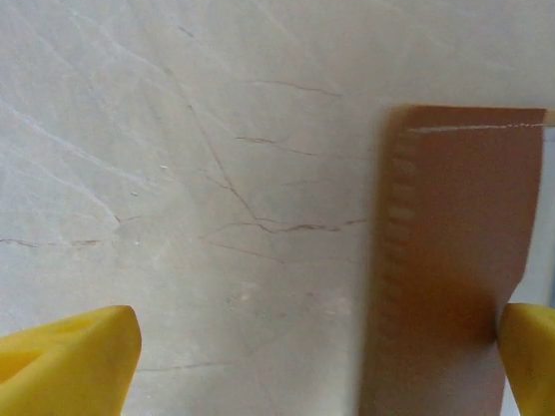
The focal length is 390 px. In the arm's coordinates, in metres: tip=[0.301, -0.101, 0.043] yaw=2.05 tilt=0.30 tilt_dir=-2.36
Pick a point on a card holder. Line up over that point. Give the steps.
Card holder: pixel (449, 256)
Going straight down, the gripper lands at: (324, 277)
Offset right in the image ≈ 0.032 m
Offset up in the image ≈ 0.012 m
Image right, in the arm's axes = (cos(yaw), sin(yaw)) = (cos(2.05), sin(2.05)) = (-0.461, 0.887)
Image up, in the arm's axes = (-sin(yaw), cos(yaw)) = (-0.887, -0.461)
Move = offset right × image right + offset up × image up = 0.032 × (-0.461, 0.887) + 0.012 × (-0.887, -0.461) = (-0.025, 0.023) m
Goal = tip + move = (0.301, -0.101) + (-0.025, 0.023) = (0.276, -0.078) m
Length of the move = √((-0.025)² + 0.023²) = 0.034 m
Already lined up (within 0.02 m)? 0.034 ≥ 0.02, so no
